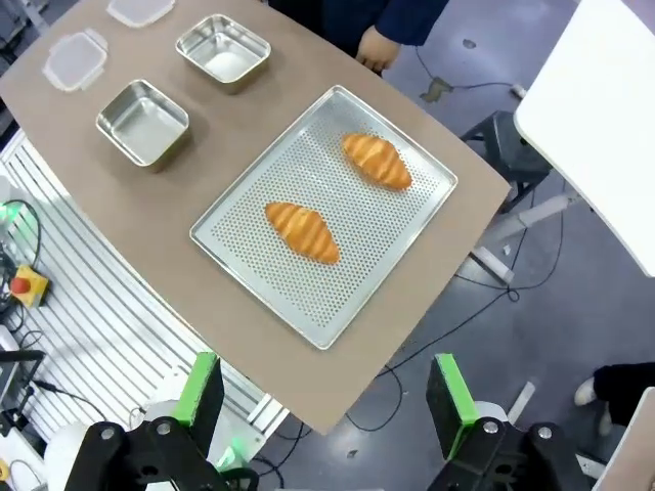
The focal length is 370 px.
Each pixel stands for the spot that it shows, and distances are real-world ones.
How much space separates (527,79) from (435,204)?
70.94 inches

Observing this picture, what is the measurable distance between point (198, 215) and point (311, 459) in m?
1.202

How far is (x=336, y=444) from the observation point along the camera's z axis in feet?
4.572

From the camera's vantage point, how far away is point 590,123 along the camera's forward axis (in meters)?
0.751

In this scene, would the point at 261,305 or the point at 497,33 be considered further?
the point at 497,33

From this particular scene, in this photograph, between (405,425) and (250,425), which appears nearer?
(250,425)

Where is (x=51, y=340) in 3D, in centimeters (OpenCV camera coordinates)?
(-64.4, 20.3, 67.3)

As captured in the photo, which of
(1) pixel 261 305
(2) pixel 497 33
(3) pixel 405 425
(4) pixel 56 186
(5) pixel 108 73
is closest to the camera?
(1) pixel 261 305

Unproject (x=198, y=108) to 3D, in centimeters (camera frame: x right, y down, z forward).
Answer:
(-25.5, -28.2, 65.7)

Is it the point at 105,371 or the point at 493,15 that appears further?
the point at 493,15

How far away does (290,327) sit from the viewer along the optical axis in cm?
60.2

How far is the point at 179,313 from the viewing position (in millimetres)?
586

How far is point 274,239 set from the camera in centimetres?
62.5

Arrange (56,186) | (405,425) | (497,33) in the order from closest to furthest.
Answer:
(56,186), (405,425), (497,33)

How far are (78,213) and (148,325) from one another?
1.075 ft

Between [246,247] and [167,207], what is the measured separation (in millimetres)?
166

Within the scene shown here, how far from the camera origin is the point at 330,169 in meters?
0.657

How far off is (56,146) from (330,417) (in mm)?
772

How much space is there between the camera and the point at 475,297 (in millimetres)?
1551

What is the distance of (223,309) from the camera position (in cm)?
59.6

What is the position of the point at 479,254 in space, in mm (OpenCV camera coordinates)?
(663, 5, 1539)

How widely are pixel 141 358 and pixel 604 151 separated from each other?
120.7 centimetres

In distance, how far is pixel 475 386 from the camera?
1.481m
